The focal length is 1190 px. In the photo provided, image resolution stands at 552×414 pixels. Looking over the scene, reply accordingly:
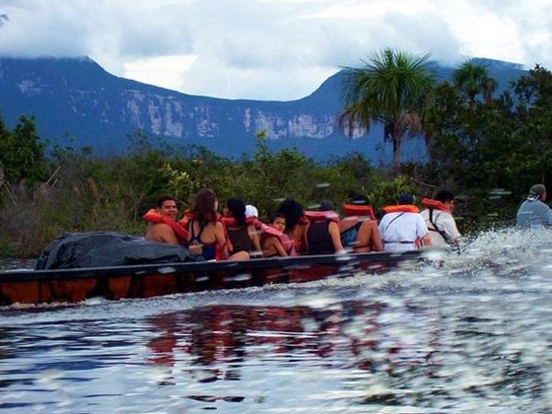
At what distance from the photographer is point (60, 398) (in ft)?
21.9

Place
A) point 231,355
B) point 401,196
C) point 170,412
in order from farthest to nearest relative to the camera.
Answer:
1. point 401,196
2. point 231,355
3. point 170,412

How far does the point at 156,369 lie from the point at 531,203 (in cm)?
855

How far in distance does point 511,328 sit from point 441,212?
5.31 metres

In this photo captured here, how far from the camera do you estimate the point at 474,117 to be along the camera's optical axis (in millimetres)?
24571

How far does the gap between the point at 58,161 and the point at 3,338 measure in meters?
20.4

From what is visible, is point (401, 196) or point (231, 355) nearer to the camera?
point (231, 355)

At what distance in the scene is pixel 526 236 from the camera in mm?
15128

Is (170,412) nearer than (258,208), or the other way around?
(170,412)

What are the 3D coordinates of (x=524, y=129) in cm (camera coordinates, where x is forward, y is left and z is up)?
(2410, -506, 157)

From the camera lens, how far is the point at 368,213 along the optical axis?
1435 cm

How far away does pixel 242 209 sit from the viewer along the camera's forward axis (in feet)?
43.6

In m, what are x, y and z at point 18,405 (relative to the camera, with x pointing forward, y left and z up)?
(6.51, 1.40, -1.08)

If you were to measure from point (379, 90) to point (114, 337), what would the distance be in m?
23.4

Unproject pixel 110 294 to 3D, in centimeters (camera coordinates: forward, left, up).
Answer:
(1177, 163, -86)

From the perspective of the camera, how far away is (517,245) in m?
15.3

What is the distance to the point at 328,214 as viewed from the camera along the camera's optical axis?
1384 centimetres

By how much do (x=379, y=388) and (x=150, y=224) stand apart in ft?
21.2

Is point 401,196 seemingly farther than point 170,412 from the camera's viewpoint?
Yes

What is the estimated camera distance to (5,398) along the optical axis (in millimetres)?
6700

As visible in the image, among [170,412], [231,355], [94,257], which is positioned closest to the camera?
[170,412]

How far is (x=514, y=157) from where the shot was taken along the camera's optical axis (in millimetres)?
23323

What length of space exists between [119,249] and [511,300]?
4.03 meters
